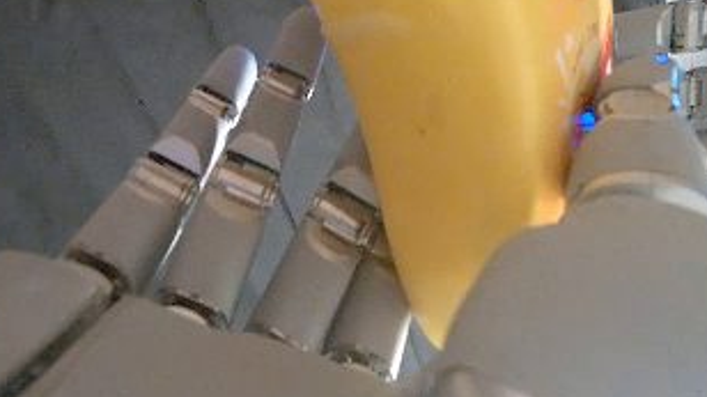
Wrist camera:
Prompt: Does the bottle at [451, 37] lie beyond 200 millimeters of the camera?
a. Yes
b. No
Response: b.

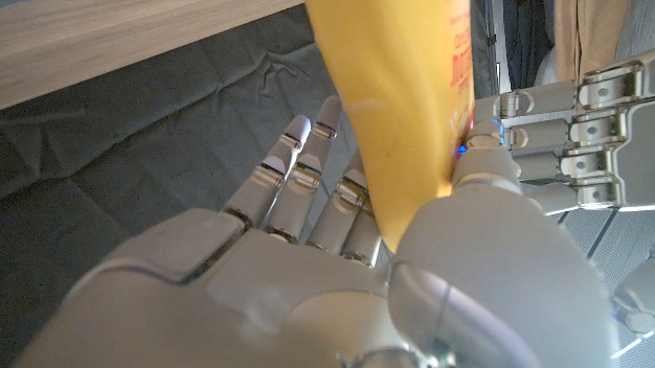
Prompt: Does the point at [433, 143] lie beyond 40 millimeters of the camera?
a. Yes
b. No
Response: a.

